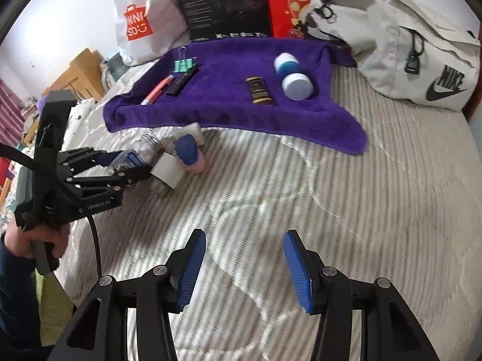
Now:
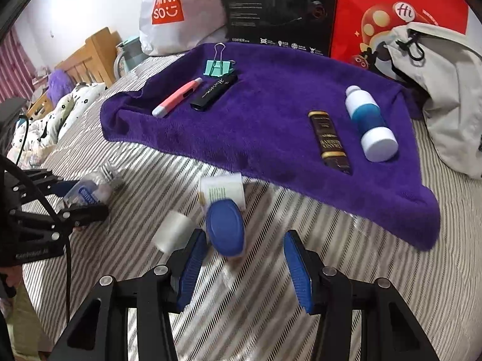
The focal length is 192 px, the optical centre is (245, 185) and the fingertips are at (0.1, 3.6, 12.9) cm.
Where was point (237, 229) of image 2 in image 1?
[192, 148]
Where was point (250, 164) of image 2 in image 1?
[203, 117]
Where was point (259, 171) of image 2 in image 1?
[210, 121]
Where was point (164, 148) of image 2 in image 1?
[152, 125]
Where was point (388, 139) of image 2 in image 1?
[300, 80]
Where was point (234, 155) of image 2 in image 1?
[192, 114]
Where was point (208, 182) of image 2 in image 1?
[177, 130]
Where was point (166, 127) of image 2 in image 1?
[151, 109]
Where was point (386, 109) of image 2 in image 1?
[314, 63]
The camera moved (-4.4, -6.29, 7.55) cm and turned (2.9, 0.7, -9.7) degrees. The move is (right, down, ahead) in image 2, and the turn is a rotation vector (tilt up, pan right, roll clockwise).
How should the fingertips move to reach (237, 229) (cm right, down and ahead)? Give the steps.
Same point in image 1: (192, 148)
Lens distortion: small
Without the rotation = (192, 148) rotated by (-2.9, -0.7, 9.7) degrees = (196, 149)
Parallax in y = 149 - 229 = -80 px
Pixels from centre = 149 - 185 = -36 px
Depth = (focal length × move down - pixels from centre × move ahead) / parallax = (192 × (-6.29) - (-36) × 7.55) / (-80) = (-1207.68 - (-271.8)) / (-80) = -935.88 / (-80) = 11.7 cm
Right of the camera = (x - centre x) × depth / focal length = (237 - 245) × 11.7 / 192 = -0.5 cm
Down from the camera = (y - centre y) × depth / focal length = (229 - 185) × 11.7 / 192 = 2.7 cm
From the fingertips = (right, down, depth) - fingertips = (-0.5, 2.7, 11.7) - (0.1, 3.6, 12.9) = (-0.6, -0.9, -1.2) cm
Between the fingers? maybe
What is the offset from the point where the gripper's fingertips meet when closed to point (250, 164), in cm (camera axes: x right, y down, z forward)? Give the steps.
Same point in image 1: (203, 117)
Lens distortion: too large to triangulate
Depth ≈ 14.5 cm
Right of the camera = (x - centre x) × depth / focal length = (250 - 245) × 14.5 / 192 = 0.4 cm
Down from the camera = (y - centre y) × depth / focal length = (164 - 185) × 14.5 / 192 = -1.6 cm
From the fingertips = (right, down, depth) - fingertips = (0.4, -1.6, 14.5) - (0.1, 3.6, 12.9) = (0.3, -5.2, 1.6) cm
Between the fingers? no
